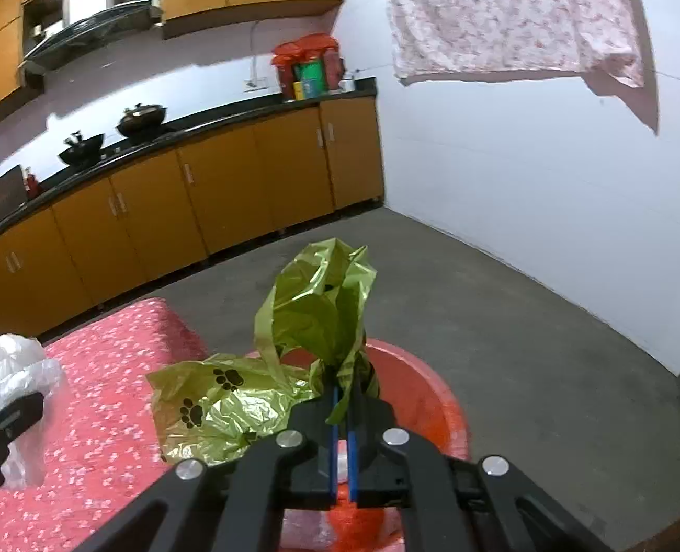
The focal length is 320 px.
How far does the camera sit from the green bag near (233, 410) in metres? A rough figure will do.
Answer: 0.15 metres.
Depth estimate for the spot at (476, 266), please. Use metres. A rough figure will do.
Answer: 1.39 metres.
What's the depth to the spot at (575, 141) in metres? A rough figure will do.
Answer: 0.82 metres.
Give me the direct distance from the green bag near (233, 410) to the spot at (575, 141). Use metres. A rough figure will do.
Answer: 1.23 metres.
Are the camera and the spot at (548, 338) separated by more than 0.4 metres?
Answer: Yes.
